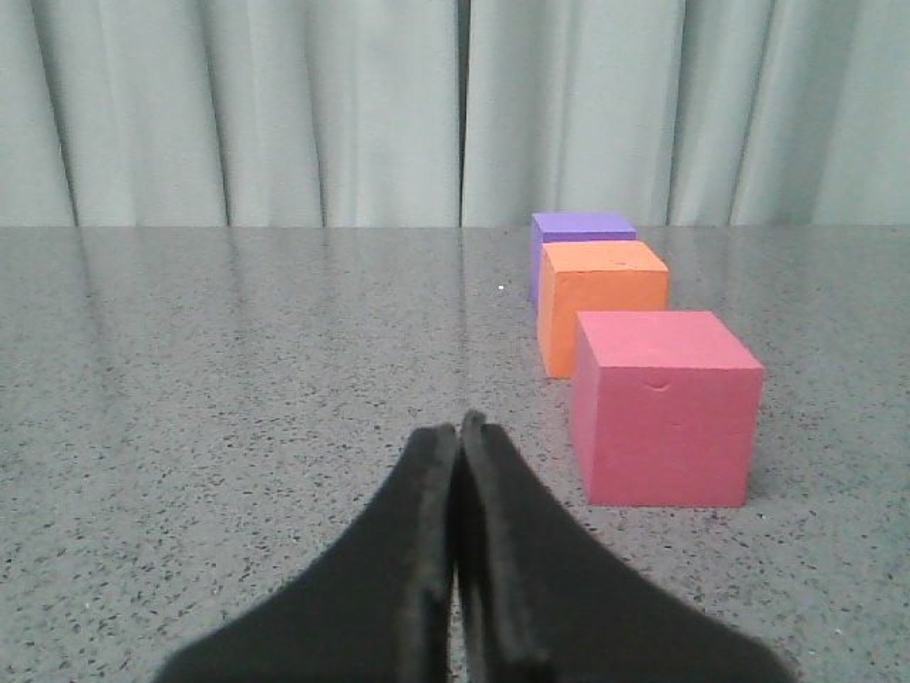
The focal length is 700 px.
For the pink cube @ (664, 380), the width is 3 inches.
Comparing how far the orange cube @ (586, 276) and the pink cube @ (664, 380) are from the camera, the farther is the orange cube.
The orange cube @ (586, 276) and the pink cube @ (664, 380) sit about 5 inches from each other.
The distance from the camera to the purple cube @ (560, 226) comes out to 18 inches.
